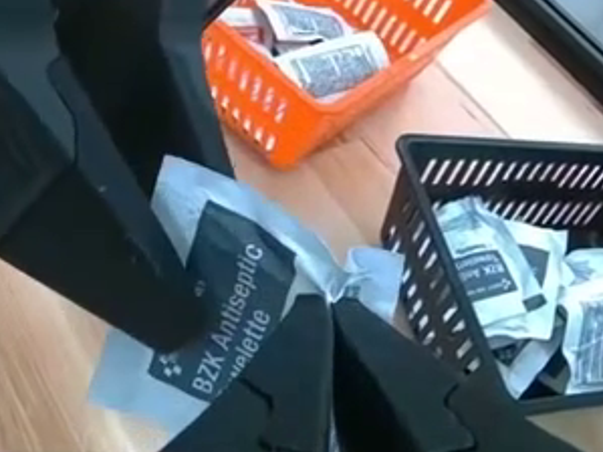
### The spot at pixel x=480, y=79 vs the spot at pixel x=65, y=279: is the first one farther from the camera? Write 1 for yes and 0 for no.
1

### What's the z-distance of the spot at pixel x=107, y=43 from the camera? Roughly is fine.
14 centimeters

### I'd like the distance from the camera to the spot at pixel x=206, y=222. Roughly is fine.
12 centimeters

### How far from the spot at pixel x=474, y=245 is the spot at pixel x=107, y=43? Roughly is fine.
18 centimeters

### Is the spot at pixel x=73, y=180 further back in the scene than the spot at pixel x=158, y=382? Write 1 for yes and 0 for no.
0

